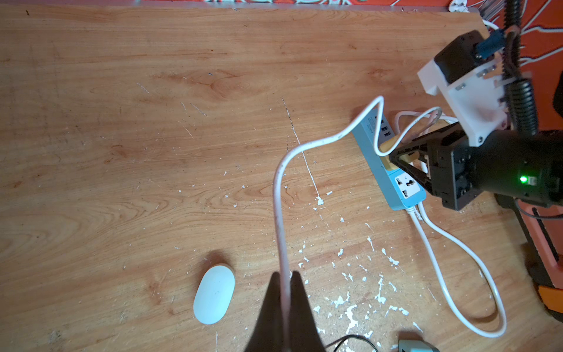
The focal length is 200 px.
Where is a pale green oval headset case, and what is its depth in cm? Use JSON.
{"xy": [213, 294], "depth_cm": 23.3}
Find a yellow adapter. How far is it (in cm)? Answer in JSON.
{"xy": [386, 146], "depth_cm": 30.3}
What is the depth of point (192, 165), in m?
0.291
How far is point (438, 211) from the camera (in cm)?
34.6
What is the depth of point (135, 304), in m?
0.238
